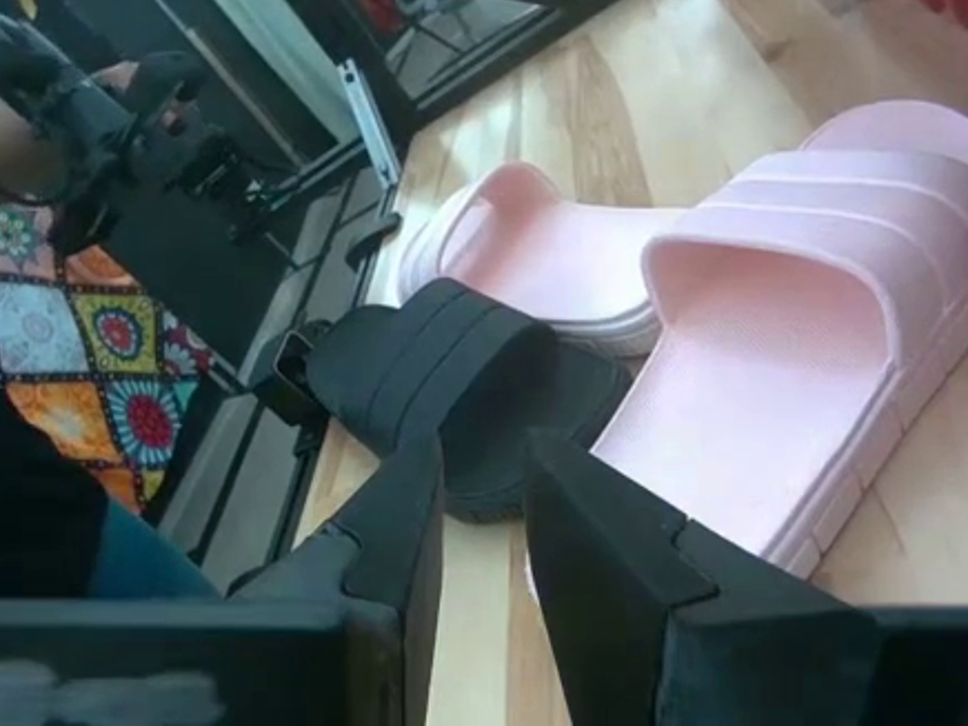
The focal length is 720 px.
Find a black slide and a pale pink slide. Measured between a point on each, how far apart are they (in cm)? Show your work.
Black slide: at (449, 367), depth ≈ 32.4 cm
Pale pink slide: at (771, 438), depth ≈ 22.9 cm
Offset in the image plane ≈ 10.0 cm
Depth offset = 32.4 - 22.9 = 9.5 cm
Distance = √(offset in the image plane² + depth offset²) = √(10.0² + 9.5²) = 13.8 cm
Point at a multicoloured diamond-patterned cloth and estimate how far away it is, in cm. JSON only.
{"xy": [94, 358], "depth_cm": 261.3}
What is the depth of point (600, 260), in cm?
35.7
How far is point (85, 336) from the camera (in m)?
2.63
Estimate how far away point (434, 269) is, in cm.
41.9
